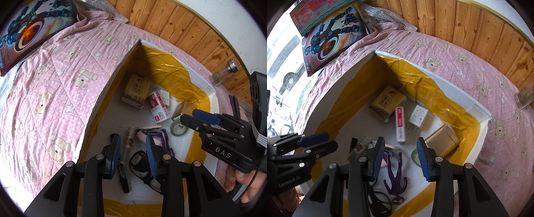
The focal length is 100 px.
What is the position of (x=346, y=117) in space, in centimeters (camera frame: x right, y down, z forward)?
(-12.3, 1.0, 21.3)

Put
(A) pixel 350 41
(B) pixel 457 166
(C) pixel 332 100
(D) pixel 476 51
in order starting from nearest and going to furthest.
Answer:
(B) pixel 457 166, (C) pixel 332 100, (D) pixel 476 51, (A) pixel 350 41

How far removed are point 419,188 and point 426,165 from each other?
0.492ft

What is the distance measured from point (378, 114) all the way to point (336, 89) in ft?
0.34

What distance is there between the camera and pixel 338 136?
0.714 ft

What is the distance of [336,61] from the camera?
0.38m

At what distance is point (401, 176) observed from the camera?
185mm

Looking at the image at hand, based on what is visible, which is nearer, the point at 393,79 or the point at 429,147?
the point at 429,147

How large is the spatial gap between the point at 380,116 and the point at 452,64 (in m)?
0.28

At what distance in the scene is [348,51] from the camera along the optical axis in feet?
1.26

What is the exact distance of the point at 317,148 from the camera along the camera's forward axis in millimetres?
94

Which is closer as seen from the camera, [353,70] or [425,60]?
[353,70]

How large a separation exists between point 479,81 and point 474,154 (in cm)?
26.1

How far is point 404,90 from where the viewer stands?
0.22 metres

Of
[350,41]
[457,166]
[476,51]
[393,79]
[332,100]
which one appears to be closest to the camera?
[457,166]

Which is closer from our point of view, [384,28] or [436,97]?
[436,97]

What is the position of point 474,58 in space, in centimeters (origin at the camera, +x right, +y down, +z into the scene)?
(28.1, -21.0, 27.5)

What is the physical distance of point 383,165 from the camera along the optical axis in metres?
0.18

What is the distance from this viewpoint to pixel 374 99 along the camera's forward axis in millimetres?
254

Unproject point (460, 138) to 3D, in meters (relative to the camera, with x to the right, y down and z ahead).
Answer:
(0.110, 0.047, 0.162)

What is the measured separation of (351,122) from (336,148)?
0.387 ft

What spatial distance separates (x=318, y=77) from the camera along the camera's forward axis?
372mm

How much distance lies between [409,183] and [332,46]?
0.65 meters
